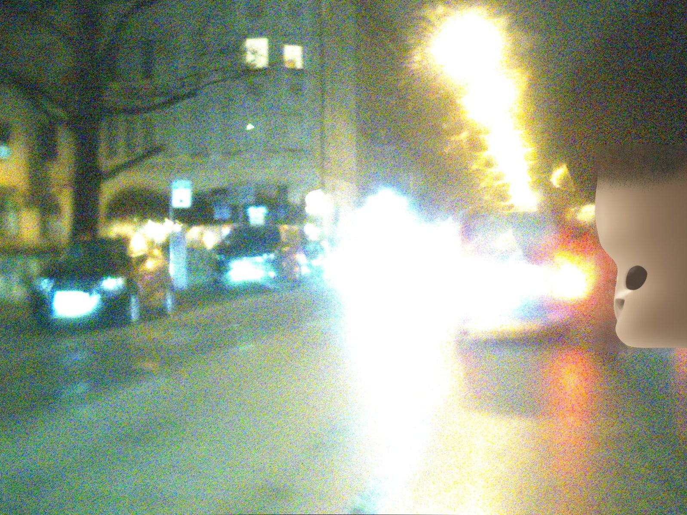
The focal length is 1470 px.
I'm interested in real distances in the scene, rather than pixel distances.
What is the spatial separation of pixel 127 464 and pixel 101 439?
1593mm

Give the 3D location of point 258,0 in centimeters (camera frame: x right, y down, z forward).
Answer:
(-385, -1161, 6684)

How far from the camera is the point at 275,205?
64898 millimetres

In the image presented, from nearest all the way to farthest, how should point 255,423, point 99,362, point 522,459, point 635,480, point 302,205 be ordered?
1. point 635,480
2. point 522,459
3. point 255,423
4. point 99,362
5. point 302,205

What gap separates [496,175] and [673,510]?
4307cm

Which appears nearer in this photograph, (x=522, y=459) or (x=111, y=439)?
(x=522, y=459)

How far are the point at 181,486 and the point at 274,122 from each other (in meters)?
58.3

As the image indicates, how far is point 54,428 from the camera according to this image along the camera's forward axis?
11942mm

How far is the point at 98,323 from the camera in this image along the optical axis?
24990 millimetres

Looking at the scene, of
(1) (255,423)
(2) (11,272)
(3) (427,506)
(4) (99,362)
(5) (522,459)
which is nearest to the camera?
(3) (427,506)

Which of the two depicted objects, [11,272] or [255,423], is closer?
[255,423]

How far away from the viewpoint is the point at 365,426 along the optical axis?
12028 mm

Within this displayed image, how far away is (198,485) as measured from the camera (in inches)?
362

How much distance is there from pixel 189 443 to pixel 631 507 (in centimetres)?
383

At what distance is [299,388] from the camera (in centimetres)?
1494

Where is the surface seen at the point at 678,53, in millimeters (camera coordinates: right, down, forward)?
(13401, -8145, 59120)

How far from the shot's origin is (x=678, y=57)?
59.5m

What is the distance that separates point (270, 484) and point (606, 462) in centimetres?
249

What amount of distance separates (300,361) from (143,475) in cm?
912

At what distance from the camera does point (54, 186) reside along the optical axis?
2712 inches

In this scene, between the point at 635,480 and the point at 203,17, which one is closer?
the point at 635,480

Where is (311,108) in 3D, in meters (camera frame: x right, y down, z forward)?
(-1.48, -6.79, 67.40)

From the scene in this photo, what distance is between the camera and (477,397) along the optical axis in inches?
561
